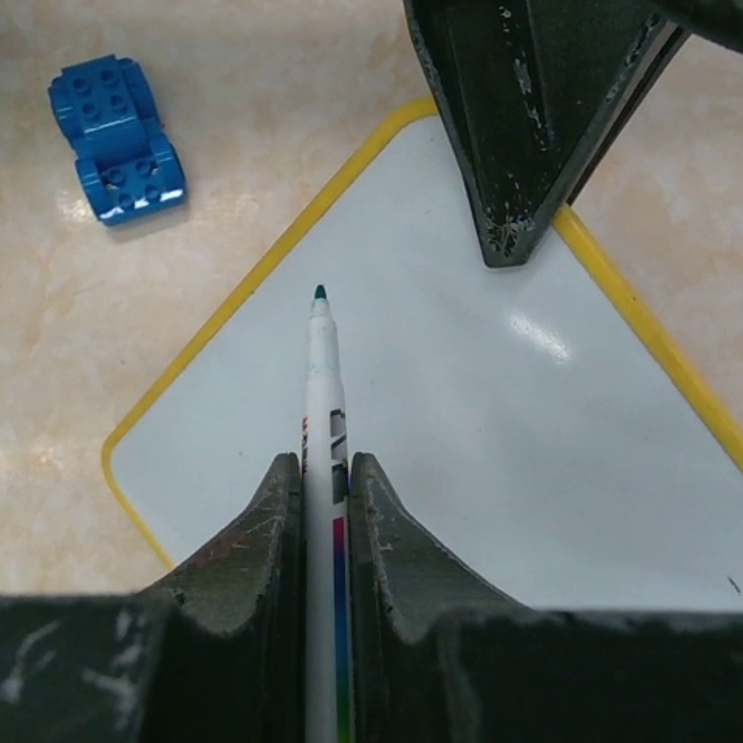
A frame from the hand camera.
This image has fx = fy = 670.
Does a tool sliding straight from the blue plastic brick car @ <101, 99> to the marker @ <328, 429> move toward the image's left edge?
no

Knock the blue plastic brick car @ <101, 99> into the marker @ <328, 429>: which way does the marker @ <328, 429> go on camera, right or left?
right

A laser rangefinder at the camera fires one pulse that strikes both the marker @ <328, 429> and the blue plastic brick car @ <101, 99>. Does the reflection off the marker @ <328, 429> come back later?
no

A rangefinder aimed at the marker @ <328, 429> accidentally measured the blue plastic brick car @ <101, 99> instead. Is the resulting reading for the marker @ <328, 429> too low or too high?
too high

